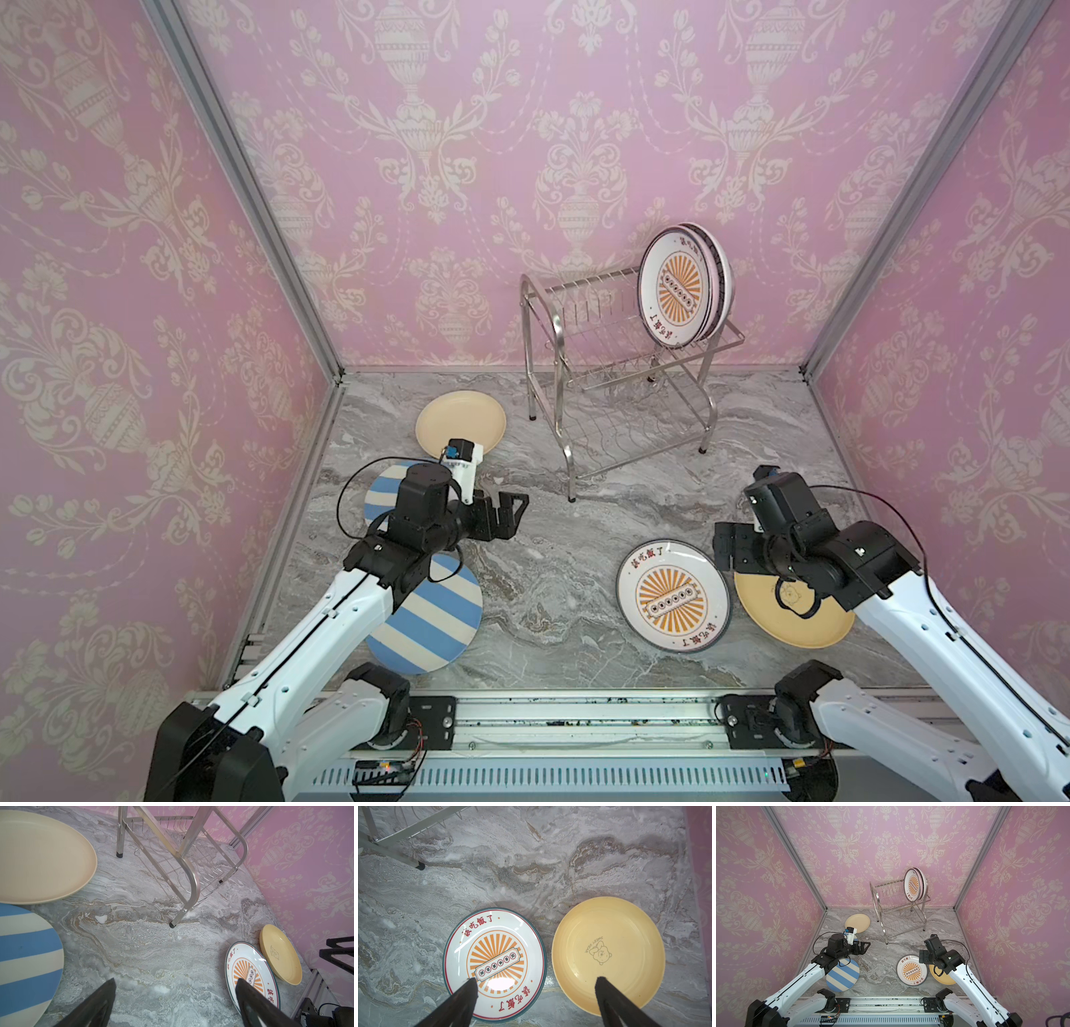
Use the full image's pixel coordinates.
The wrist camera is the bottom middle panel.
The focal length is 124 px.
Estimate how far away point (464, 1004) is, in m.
0.08
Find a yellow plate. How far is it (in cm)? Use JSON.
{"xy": [609, 953], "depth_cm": 24.6}
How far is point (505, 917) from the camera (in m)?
0.25
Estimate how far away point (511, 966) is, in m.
0.25
